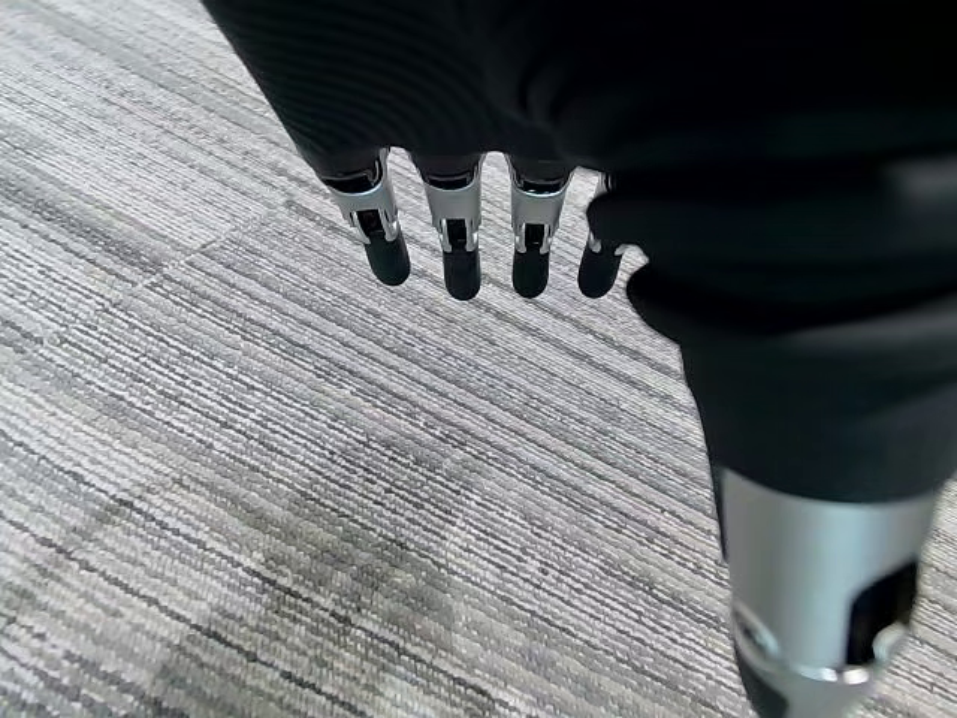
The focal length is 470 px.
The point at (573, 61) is 220 mm above the floor.
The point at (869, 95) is 230 mm above the floor.
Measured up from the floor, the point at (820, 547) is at 188 mm.
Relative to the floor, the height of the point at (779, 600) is 177 mm.
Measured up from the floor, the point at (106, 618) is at 0 mm.
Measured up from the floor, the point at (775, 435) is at 197 mm.
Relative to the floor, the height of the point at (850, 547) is 190 mm.
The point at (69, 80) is 0 mm above the floor.
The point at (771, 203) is 219 mm above the floor.
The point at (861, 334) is 212 mm above the floor.
